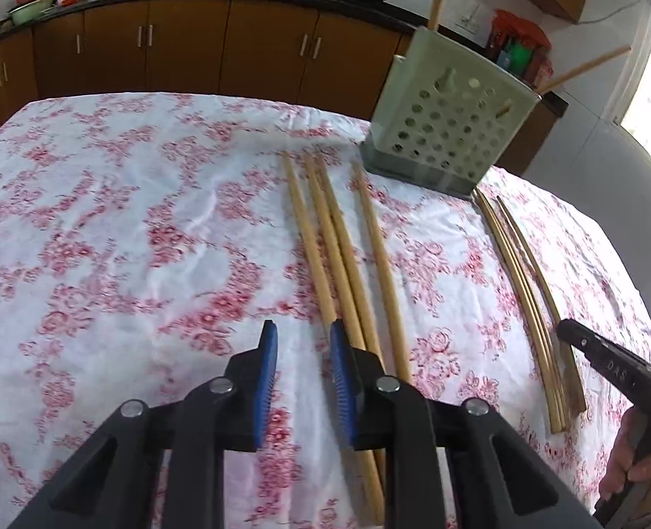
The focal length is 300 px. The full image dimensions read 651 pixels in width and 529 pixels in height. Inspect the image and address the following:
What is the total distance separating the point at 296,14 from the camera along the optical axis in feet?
2.940

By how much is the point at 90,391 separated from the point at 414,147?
290 mm

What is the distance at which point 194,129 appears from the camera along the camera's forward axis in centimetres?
23.5

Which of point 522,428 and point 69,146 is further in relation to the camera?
point 69,146

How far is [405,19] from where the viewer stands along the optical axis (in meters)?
1.293

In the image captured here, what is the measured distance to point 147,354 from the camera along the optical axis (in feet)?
0.379

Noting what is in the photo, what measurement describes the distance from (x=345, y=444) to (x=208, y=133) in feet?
0.858

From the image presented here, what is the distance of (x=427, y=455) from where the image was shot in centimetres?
5.5

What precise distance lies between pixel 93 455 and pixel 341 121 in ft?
1.178

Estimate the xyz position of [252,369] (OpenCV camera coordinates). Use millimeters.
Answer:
(-23, 34, 89)

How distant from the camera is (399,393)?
77 mm

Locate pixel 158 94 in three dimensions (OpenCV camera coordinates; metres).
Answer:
(-0.195, -0.202, 0.268)

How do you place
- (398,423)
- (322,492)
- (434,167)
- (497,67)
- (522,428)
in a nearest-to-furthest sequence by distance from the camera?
(398,423) < (322,492) < (522,428) < (497,67) < (434,167)

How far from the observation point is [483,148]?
0.786ft

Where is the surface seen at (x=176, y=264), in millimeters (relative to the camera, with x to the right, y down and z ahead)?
(-82, 1, 149)

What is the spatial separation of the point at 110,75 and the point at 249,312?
1561 millimetres

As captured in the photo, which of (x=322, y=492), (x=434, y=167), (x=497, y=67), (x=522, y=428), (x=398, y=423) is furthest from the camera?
(x=434, y=167)

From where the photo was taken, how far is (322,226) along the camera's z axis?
19.7 centimetres

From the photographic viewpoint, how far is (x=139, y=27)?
781 mm

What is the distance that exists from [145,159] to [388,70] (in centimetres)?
132.0

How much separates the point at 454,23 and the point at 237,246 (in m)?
2.104

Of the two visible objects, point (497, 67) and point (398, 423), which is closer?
point (398, 423)

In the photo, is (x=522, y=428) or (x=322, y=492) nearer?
(x=322, y=492)
